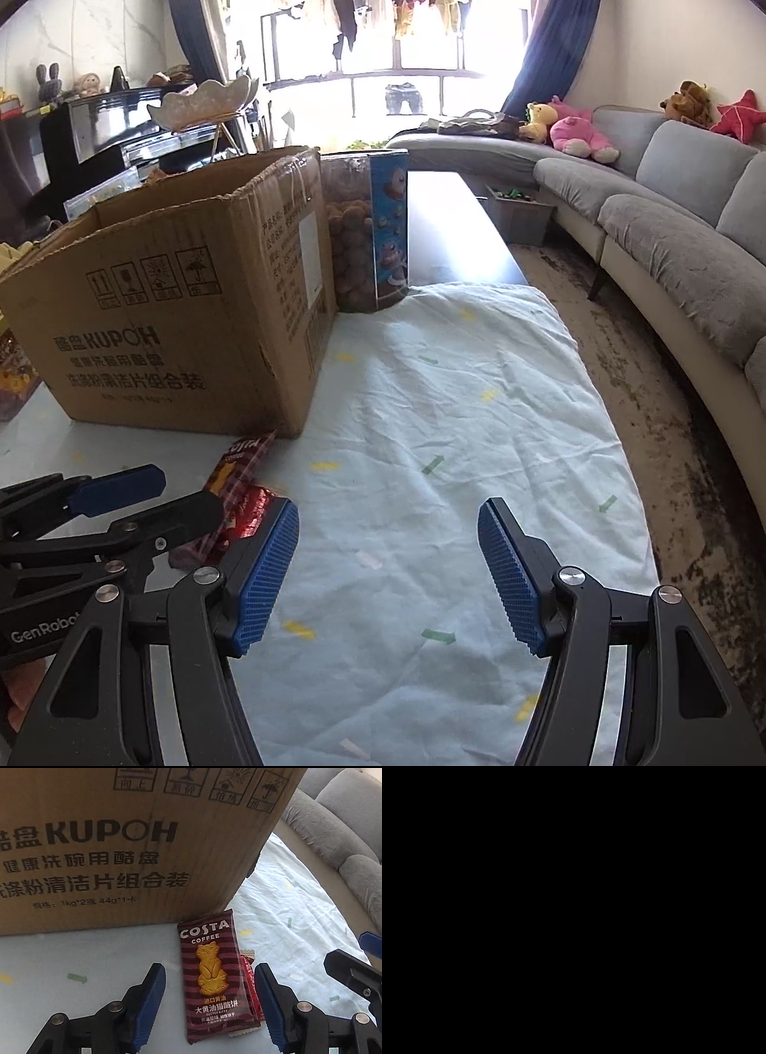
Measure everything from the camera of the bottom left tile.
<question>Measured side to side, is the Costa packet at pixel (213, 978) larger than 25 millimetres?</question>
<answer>yes</answer>
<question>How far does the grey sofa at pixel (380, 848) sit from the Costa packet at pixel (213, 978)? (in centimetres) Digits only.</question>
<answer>142.1</answer>
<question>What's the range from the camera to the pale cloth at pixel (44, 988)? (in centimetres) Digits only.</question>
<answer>9.9</answer>
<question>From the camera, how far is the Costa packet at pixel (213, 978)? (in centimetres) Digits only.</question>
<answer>12.8</answer>
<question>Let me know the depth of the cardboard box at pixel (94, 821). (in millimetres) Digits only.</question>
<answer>73</answer>
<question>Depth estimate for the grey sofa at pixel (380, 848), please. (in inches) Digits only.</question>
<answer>36.5</answer>
